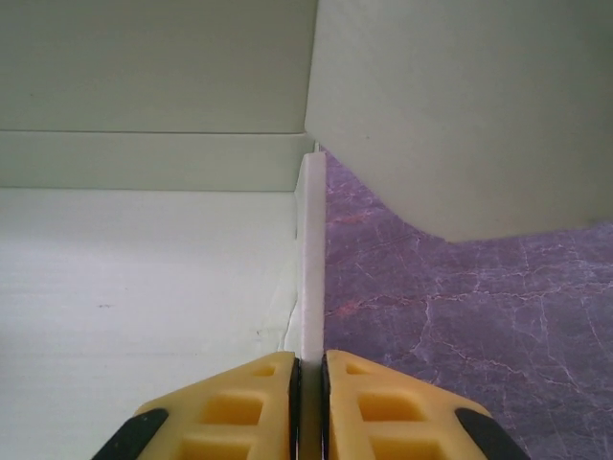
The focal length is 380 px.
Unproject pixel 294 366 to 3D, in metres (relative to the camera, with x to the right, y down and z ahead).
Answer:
(-0.003, 0.030, 0.080)

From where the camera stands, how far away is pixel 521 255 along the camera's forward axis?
26.5cm

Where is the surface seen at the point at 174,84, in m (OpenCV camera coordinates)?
(-0.036, -0.038, 0.100)

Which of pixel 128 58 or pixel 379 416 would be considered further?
pixel 128 58

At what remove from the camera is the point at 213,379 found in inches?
2.92

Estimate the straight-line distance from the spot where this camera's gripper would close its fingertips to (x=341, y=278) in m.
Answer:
0.222

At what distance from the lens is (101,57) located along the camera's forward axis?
9.6cm

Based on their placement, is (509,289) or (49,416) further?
(509,289)

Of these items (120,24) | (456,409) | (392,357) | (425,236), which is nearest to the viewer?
(456,409)

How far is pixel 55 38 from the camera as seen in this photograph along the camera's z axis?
0.095m

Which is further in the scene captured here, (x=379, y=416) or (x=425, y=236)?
(x=425, y=236)

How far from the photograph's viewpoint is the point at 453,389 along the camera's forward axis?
22.1 cm

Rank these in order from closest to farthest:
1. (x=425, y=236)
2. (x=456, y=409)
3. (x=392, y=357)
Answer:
(x=456, y=409), (x=392, y=357), (x=425, y=236)

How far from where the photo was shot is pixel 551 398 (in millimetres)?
200

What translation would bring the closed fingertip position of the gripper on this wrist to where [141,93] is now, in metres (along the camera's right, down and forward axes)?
(-0.047, -0.072, 0.008)

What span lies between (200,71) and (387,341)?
21.7 centimetres

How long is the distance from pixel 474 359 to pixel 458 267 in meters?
0.072

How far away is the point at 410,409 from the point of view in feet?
0.225

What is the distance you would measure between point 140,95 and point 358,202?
28.6 cm

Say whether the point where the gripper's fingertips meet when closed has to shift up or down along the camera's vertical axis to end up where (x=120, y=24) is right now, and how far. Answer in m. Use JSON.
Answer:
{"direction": "up", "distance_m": 0.085}

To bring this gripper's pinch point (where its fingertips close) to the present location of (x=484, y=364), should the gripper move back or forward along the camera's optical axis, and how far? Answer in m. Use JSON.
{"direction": "forward", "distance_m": 0.131}

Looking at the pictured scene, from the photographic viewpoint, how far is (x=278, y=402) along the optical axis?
65 mm

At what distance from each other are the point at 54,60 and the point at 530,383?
0.257 meters

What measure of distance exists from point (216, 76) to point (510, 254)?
247mm

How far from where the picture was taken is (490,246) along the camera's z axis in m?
0.278

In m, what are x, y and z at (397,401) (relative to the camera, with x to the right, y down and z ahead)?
(0.016, 0.033, 0.070)

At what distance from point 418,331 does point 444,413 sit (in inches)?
8.06
